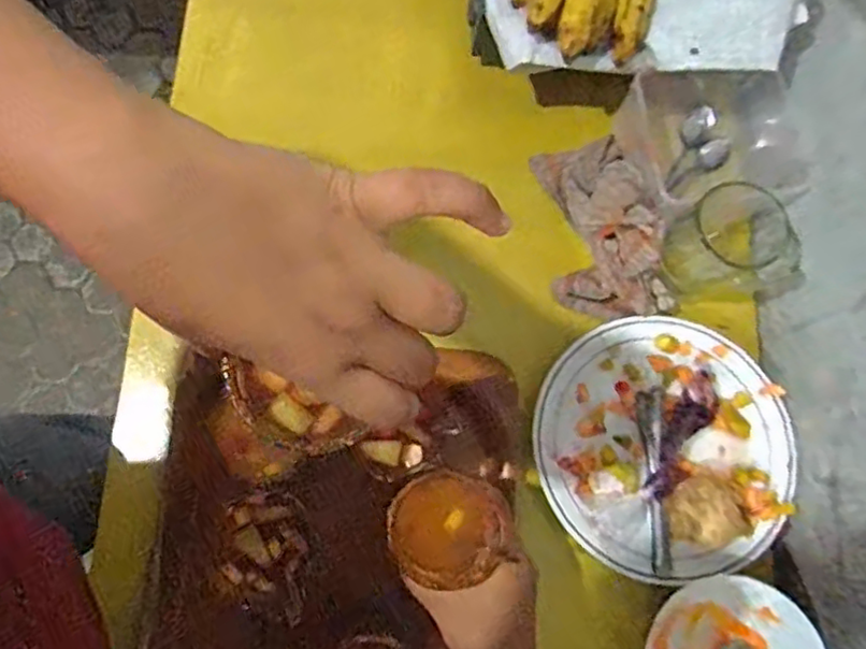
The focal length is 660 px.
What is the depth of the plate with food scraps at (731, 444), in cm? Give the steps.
Edges: (664, 315), (664, 584)
True size ≈ 23.5 cm
Size in pixels = 584 - 315 = 269 px
Depth = focal length × true size / size in pixels = 660 × 23.5 / 269 = 57.7 cm
